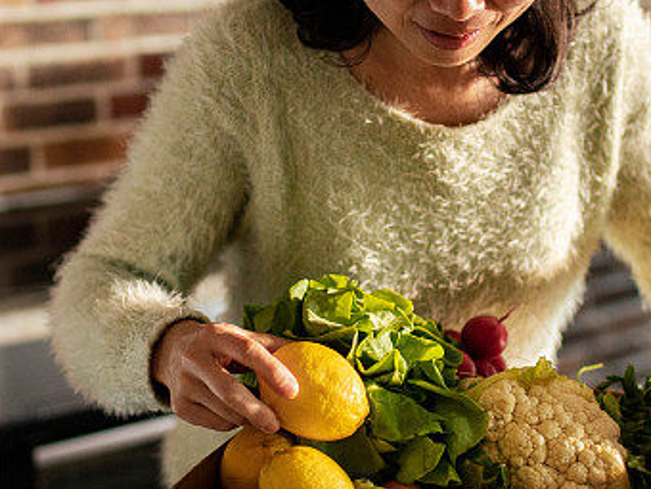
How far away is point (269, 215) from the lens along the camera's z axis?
1332mm

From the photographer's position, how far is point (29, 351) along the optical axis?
2141 millimetres

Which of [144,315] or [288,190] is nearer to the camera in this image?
[144,315]

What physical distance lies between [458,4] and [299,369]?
1.11ft

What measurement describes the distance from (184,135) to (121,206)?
0.09 meters

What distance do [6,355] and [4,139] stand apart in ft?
2.04

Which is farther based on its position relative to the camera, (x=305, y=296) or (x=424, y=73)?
(x=424, y=73)

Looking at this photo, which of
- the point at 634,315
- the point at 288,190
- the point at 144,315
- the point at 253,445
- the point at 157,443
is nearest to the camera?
the point at 253,445

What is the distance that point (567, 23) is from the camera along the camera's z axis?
4.40 feet

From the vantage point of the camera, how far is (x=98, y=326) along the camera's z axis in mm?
1143

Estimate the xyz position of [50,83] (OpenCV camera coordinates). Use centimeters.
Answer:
(-55, -33, 262)

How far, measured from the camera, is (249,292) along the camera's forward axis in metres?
1.42

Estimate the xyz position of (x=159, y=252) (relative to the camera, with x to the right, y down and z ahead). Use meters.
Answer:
(-0.16, 0.01, 1.25)

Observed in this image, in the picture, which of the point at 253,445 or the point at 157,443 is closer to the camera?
the point at 253,445

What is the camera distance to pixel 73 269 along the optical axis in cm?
124

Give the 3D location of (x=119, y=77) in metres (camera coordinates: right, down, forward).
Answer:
(-0.43, -0.35, 2.70)

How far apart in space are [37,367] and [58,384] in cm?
5

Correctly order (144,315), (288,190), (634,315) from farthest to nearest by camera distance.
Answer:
(634,315) → (288,190) → (144,315)

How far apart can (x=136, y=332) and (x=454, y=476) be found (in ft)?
0.97

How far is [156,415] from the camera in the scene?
7.51 feet

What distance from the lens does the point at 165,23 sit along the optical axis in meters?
2.73

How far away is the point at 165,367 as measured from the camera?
3.37 feet

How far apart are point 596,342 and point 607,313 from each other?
8cm
